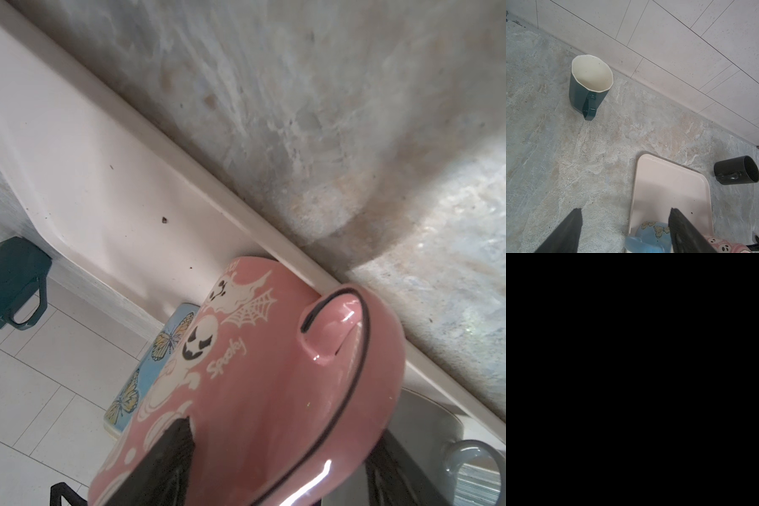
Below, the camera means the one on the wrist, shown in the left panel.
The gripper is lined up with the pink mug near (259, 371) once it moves 0.5 cm to the left and 1.4 cm up.
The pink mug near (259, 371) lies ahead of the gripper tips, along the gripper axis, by 1.2 cm.
